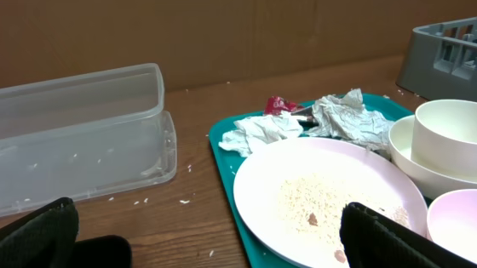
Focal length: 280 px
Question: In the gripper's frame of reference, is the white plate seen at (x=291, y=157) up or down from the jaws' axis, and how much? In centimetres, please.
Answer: 13.6 centimetres down

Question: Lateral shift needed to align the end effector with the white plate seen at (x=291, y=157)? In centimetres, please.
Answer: 10.6 centimetres right

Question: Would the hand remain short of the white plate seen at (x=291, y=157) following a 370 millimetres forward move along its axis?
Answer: no

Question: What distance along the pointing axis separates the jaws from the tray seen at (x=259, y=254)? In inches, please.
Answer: approx. 4.0 inches

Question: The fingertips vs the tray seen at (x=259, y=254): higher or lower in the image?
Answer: higher

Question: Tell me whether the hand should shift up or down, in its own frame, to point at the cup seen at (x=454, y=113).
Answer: down

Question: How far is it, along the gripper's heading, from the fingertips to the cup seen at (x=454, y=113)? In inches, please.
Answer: approx. 7.7 inches

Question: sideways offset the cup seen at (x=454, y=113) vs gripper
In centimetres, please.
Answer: 26.4 centimetres right

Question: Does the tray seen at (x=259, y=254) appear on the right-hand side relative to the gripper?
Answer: yes

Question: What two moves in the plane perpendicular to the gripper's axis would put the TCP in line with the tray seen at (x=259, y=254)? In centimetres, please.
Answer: 4.6 centimetres right and 15.7 centimetres down

